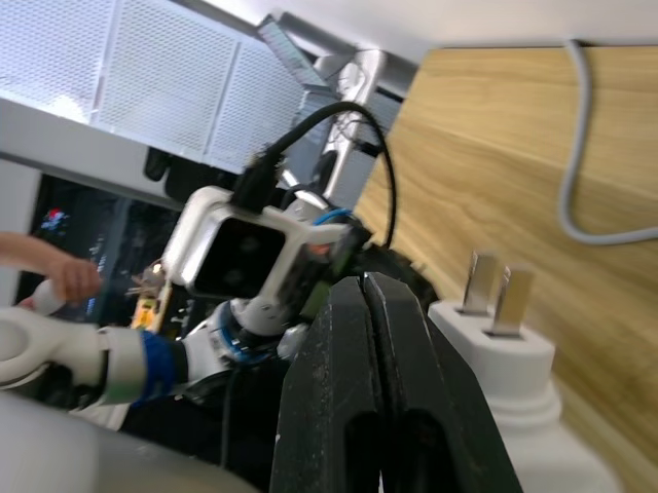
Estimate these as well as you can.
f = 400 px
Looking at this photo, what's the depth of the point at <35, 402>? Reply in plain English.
It's 26.1 centimetres away.
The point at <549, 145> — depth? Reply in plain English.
The camera is 34.7 centimetres from the point at <549, 145>.
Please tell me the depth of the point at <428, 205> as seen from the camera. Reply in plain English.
The camera is 48.6 centimetres from the point at <428, 205>.
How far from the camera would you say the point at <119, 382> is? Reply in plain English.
Its depth is about 31.1 centimetres.
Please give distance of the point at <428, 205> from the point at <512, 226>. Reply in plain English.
Best guess: 13.6 centimetres.
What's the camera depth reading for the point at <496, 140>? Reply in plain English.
Estimated at 41.1 centimetres.
